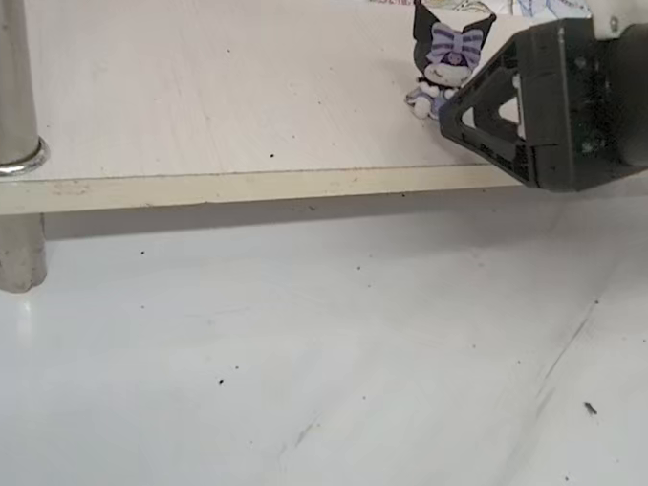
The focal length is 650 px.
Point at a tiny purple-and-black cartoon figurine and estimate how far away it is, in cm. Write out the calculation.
Position in the image: (448, 49)
Opposite edges: (436, 119), (452, 27)
Apparent size = √((452 - 436)² + (119 - 27)²) = 93 px
Physical size ≈ 5.2 cm
Distance from the camera = focal length · physical size / apparent size = 650 · 5.2 / 93 = 36.3 cm
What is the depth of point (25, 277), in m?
0.293
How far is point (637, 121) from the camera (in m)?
0.262
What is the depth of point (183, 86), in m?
0.339
